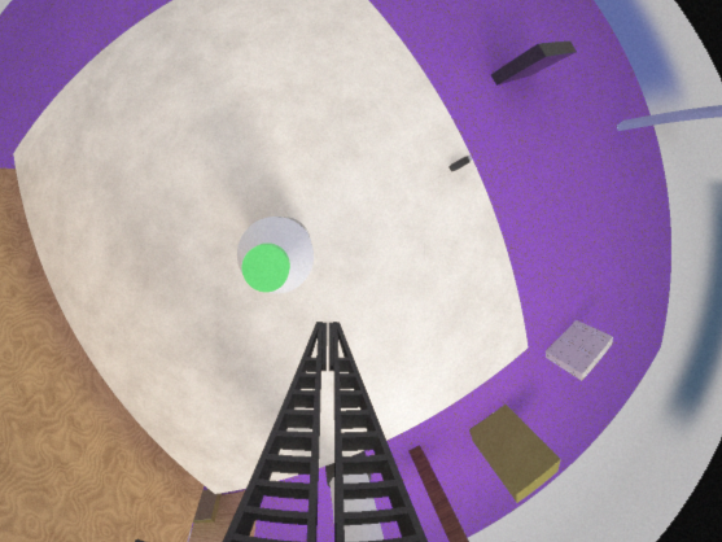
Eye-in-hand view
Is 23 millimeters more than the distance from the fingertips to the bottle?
nope
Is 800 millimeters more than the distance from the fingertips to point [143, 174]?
yep
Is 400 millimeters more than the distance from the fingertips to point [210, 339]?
yep
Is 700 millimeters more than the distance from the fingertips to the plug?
yep
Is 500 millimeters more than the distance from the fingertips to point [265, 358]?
yep
